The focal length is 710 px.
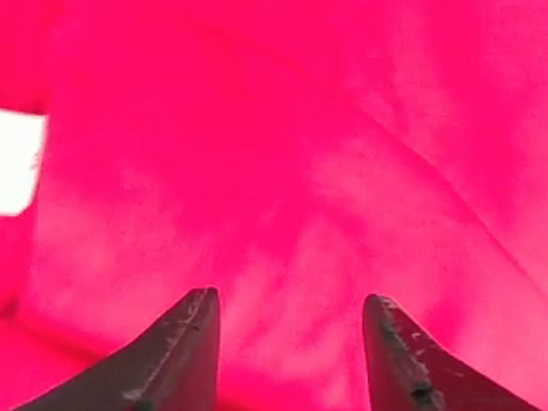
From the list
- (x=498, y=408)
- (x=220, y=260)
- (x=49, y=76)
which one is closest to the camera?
(x=498, y=408)

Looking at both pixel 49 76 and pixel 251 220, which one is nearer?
pixel 49 76

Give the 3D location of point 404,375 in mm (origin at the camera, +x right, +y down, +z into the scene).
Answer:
(19, 24, 98)

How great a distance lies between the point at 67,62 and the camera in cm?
18.2

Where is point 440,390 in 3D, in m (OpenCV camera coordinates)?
(0.022, 0.024, 0.091)

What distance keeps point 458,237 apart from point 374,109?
0.165ft

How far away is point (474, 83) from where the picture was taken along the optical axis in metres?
0.203

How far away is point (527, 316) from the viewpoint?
23.0 centimetres

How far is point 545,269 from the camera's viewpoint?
0.742ft

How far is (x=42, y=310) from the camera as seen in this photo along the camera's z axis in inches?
7.68

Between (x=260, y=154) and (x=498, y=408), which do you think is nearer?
(x=498, y=408)

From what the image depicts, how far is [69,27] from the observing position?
0.591 feet

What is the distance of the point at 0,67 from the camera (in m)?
0.176

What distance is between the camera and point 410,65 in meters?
0.198

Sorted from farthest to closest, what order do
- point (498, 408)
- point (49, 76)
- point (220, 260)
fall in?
point (220, 260) → point (49, 76) → point (498, 408)

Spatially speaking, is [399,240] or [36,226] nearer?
[36,226]

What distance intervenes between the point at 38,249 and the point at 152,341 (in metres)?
0.092

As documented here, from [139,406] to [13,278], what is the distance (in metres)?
0.119

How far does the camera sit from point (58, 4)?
177 mm

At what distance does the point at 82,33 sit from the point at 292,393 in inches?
4.75

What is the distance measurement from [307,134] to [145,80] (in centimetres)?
4.7

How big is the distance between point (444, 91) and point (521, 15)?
3.1 cm

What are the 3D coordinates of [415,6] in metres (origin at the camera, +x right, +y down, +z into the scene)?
(0.039, -0.055, 0.194)
